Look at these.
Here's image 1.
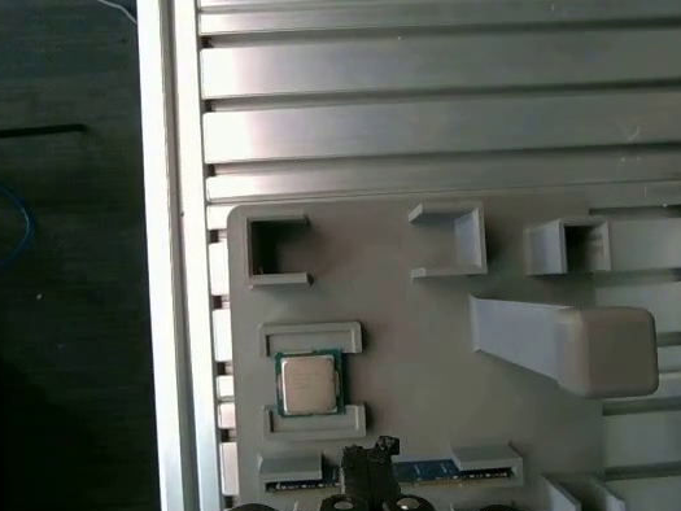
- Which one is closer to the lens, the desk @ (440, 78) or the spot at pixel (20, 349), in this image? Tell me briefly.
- The desk @ (440, 78), by the look of it.
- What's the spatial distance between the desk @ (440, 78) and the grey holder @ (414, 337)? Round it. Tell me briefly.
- Estimated: 0.16 m.
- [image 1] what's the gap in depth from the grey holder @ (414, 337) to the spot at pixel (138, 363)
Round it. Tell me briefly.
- Approximately 0.83 m.
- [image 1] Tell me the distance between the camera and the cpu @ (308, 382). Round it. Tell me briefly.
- About 0.29 m.
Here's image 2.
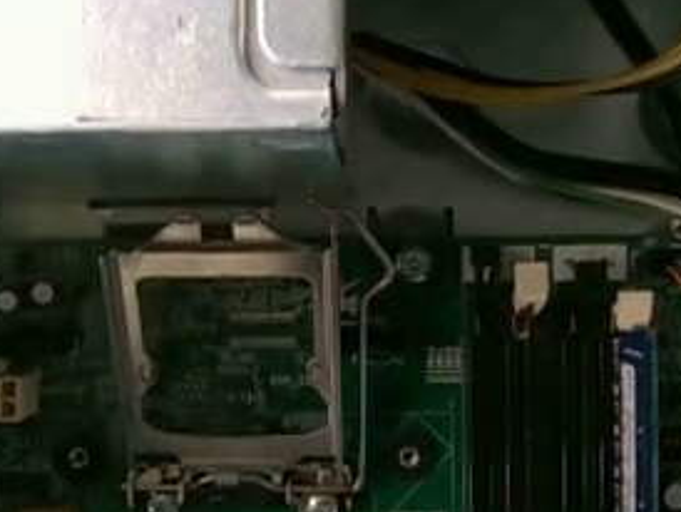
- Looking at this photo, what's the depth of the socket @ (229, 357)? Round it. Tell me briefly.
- It's 0.22 m away.
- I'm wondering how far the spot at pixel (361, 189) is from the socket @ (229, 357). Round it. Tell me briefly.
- Close to 0.05 m.
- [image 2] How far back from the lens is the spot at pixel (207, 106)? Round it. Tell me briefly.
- 0.08 m.
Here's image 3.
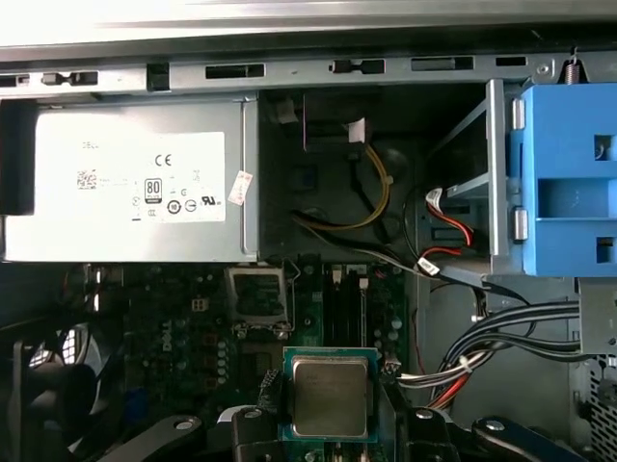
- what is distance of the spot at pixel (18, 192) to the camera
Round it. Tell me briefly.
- It's roughly 0.19 m from the lens.
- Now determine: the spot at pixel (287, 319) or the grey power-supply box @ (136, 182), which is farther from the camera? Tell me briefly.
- The spot at pixel (287, 319) is further away.
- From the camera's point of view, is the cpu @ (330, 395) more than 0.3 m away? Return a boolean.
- False
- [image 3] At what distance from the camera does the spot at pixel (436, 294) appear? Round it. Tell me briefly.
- Somewhere near 0.32 m.
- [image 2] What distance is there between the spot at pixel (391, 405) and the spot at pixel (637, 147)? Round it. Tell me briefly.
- Roughly 0.08 m in a straight line.
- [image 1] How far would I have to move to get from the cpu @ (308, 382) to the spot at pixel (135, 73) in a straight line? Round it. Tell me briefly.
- The distance is about 1.11 m.
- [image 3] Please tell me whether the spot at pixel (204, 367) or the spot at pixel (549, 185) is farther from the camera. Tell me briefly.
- Looks like the spot at pixel (204, 367).
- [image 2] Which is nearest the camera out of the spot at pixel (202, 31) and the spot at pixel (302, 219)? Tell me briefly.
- The spot at pixel (202, 31), by the look of it.
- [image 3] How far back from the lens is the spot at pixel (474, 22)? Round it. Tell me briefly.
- That's 0.16 m.
